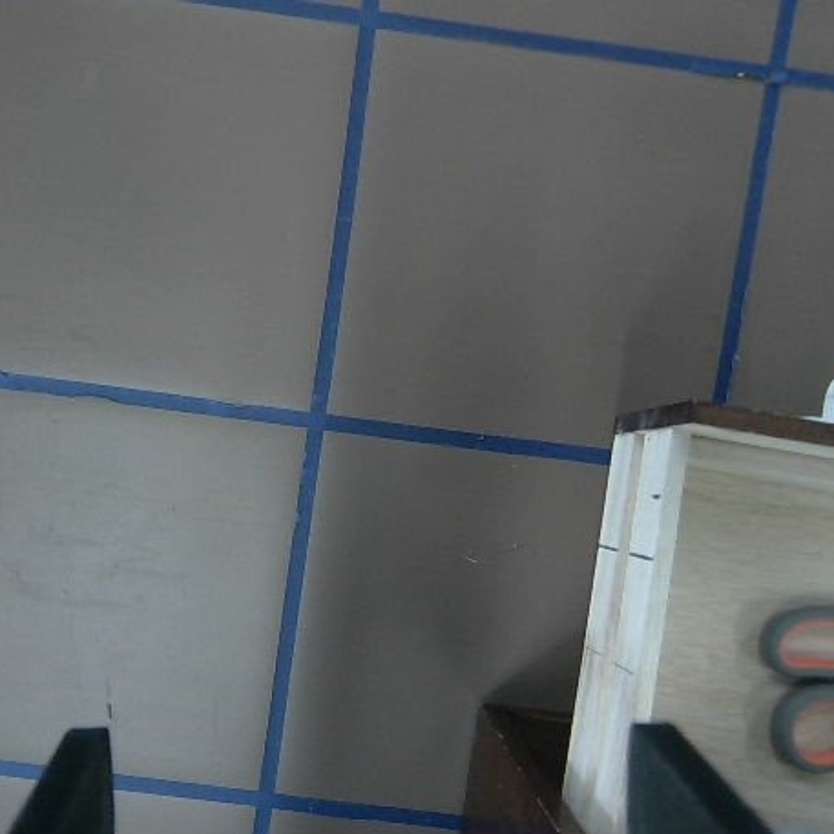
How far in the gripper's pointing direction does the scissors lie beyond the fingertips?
9.3 in
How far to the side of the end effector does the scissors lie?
9.4 in to the right
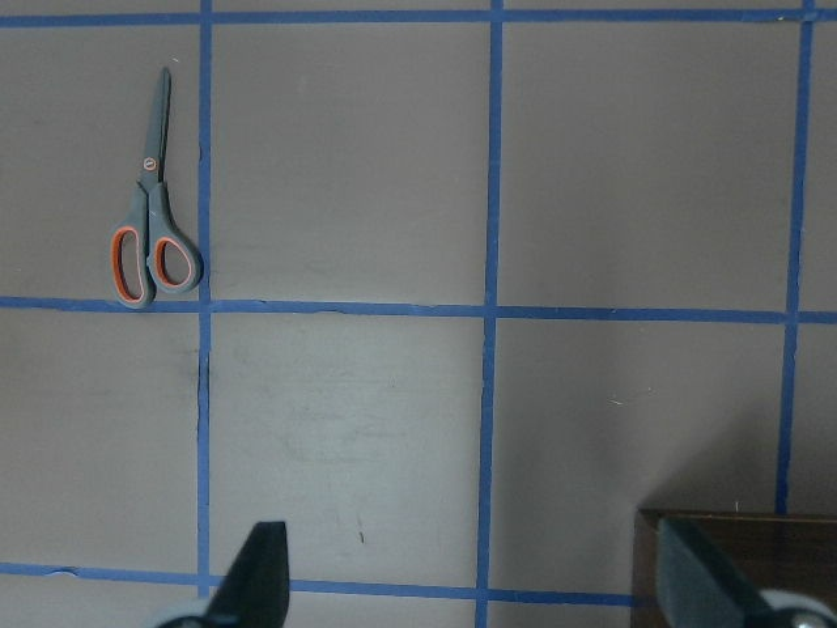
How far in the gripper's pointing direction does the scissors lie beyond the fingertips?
14.2 in
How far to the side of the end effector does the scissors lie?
9.5 in to the left
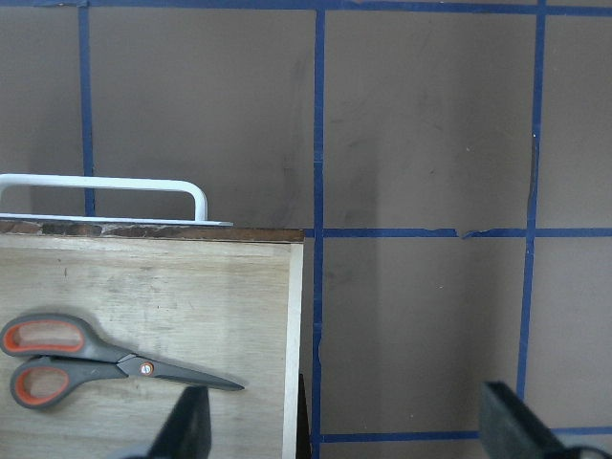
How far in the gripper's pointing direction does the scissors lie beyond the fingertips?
7.9 in
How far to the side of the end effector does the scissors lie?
8.1 in to the left
